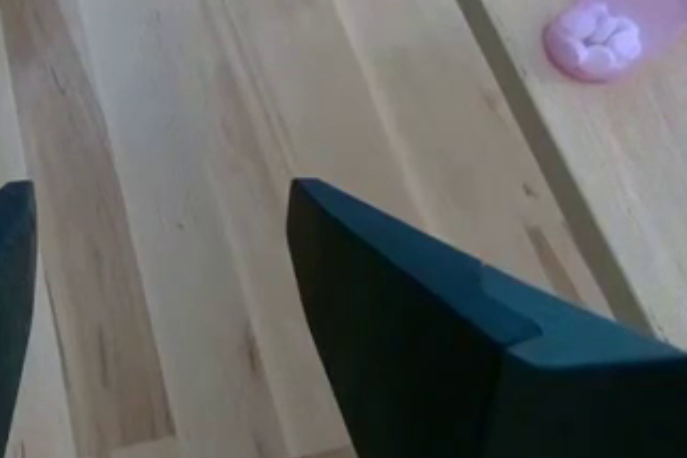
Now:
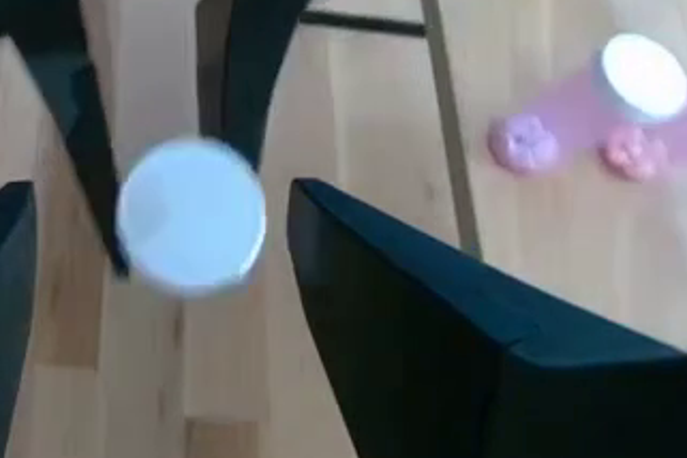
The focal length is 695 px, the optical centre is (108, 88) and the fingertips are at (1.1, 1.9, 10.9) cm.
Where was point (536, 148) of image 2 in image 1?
[614, 44]
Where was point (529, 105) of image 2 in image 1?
out of view
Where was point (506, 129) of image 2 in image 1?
[566, 32]
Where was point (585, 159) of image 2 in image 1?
[682, 36]
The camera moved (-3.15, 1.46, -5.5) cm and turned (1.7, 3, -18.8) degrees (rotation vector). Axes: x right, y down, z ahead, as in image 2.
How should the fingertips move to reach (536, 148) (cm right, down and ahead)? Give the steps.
Same point in image 1: (614, 44)
Lens distortion: small
Corrected for the turn = (614, 44) rotated by (-1.7, -3, 18.8) degrees = (546, 220)
Shift in y = 220 - 148 = 72 px
Pixels from centre = 220 - 88 = 132 px
Depth = (focal length * move down - pixels from centre * move ahead) / shift = (695 * 1.46 - 132 * (-5.5)) / 72 = (1014.7 - (-726)) / 72 = 1740.7 / 72 = 24.2 cm
Right of the camera ≈ 15.1 cm
Down from the camera ≈ 2.1 cm
From the fingertips = (right, down, depth) - fingertips = (15.1, 2.1, 24.2) - (1.1, 1.9, 10.9) = (14.0, 0.2, 13.3) cm
If I closed now, would that point be between the fingertips? no
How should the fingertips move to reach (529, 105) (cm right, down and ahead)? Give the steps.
Same point in image 1: out of view, so can't triangulate
Depth by eye ≈ 25.0 cm
Right of the camera ≈ 15.3 cm
Down from the camera ≈ 0.7 cm
From the fingertips = (right, down, depth) - fingertips = (15.3, 0.7, 25.0) - (1.1, 1.9, 10.9) = (14.2, -1.2, 14.1) cm
If I closed now, would that point be between the fingertips? no
